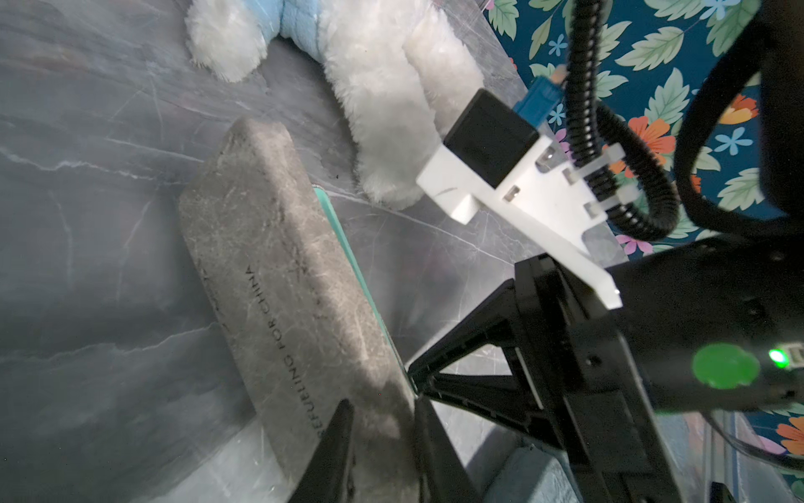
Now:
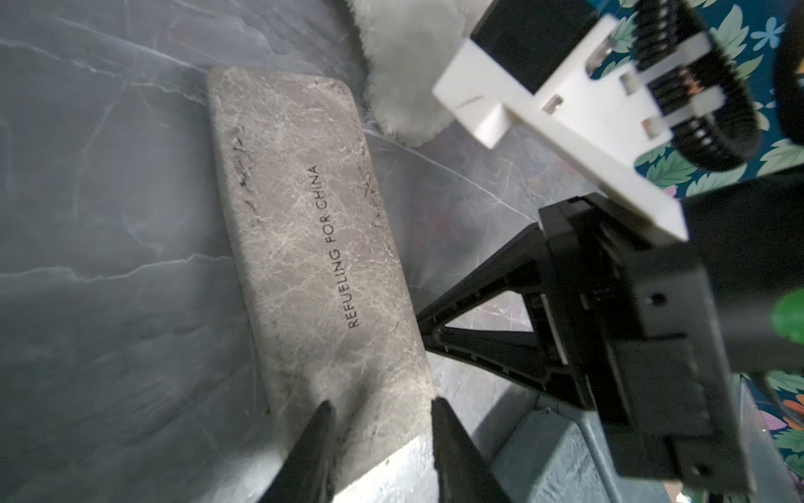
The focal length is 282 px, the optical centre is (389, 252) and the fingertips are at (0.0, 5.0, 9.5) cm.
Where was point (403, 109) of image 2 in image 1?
[388, 183]
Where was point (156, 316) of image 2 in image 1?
[180, 379]
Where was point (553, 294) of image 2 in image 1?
[524, 348]
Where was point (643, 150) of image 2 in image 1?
[587, 227]
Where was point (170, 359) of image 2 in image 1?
[192, 417]
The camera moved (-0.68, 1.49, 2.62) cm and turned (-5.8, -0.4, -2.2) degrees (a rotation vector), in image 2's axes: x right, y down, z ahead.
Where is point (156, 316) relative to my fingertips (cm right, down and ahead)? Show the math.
Match in image 1: (180, 379)
Lens distortion: small
With the camera's turn undone = (180, 379) rotated by (5.8, 0.4, 2.2) degrees = (187, 338)
Shift in x = 187 - 156 = 31 px
Pixels from centre = 187 - 389 = -202 px
Depth = (focal length * move right - pixels from centre * move ahead) / shift = (282 * (-0.68) - (-202) * 2.62) / 31 = (-191.76 - (-529.24)) / 31 = 337.48 / 31 = 10.9 cm
Right of the camera ~ -9.0 cm
Down from the camera ~ 2.3 cm
From the fingertips = (right, down, depth) - fingertips = (-9.0, 2.3, 10.9) - (0.0, 5.0, 9.5) = (-9.0, -2.7, 1.4) cm
If I closed now, would that point be between the fingertips? no
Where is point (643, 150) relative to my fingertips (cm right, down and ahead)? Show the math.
Match in image 1: (587, 227)
Lens distortion: small
With the camera's turn undone = (587, 227) rotated by (5.8, 0.4, 2.2) degrees = (594, 206)
Shift in y = 206 - 150 = 56 px
Pixels from centre = 206 - 252 = -46 px
Depth = (focal length * move down - pixels from centre * move ahead) / shift = (282 * 1.49 - (-46) * 2.62) / 56 = (420.18 - (-120.52)) / 56 = 540.7 / 56 = 9.7 cm
Right of the camera ~ 8.7 cm
Down from the camera ~ -3.3 cm
From the fingertips = (right, down, depth) - fingertips = (8.7, -3.3, 9.7) - (0.0, 5.0, 9.5) = (8.7, -8.3, 0.2) cm
If I closed now, would that point be between the fingertips? no
